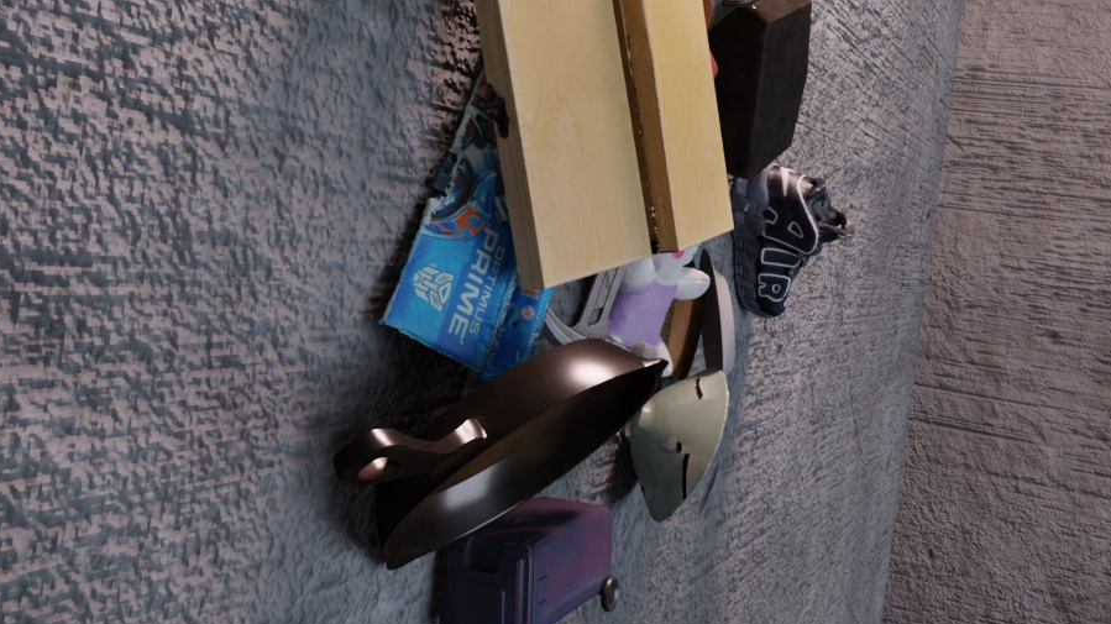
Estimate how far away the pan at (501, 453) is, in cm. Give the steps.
Edges: (376, 508), (665, 364)
Physical size across the view ~ 21.4 cm
Size in pixels = sqrt((665 - 376)**2 + (508 - 364)**2) = 323 px
Focal length ~ 1130 px
Distance from the camera = focal length * physical size / size in pixels = 1130 * 21.4 / 323 = 74.9 cm
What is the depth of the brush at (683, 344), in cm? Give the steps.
Edges: (687, 300), (676, 378)
Physical size across the view ~ 8.8 cm
Size in pixels = sqrt((687 - 676)**2 + (378 - 300)**2) = 79 px
Distance from the camera = focal length * physical size / size in pixels = 1130 * 8.8 / 79 = 125.9 cm
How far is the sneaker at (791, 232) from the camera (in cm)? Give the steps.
Edges: (775, 164), (775, 317)
Physical size across the view ~ 19.7 cm
Size in pixels = 317 - 164 = 153 px
Distance from the camera = focal length * physical size / size in pixels = 1130 * 19.7 / 153 = 145.5 cm
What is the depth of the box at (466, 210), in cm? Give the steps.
Edges: (483, 77), (388, 327)
Physical size across the view ~ 20.3 cm
Size in pixels = sqrt((483 - 388)**2 + (327 - 77)**2) = 267 px
Distance from the camera = focal length * physical size / size in pixels = 1130 * 20.3 / 267 = 85.9 cm
